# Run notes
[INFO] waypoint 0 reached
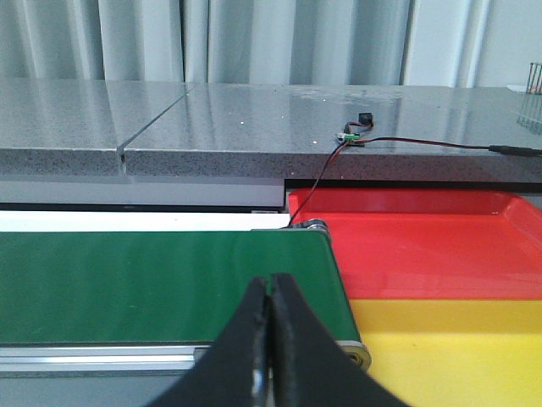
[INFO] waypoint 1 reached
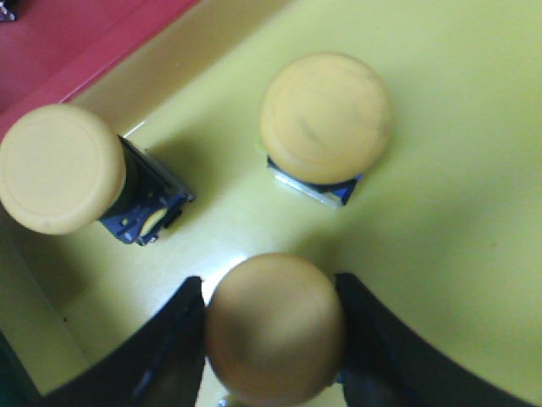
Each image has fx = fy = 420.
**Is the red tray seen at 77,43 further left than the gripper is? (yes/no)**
yes

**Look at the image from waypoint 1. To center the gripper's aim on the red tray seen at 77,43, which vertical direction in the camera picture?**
up

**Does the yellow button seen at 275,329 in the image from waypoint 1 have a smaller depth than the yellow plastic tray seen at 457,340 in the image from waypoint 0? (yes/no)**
yes

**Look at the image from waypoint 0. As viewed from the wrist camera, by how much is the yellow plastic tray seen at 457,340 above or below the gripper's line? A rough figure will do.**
18 centimetres down

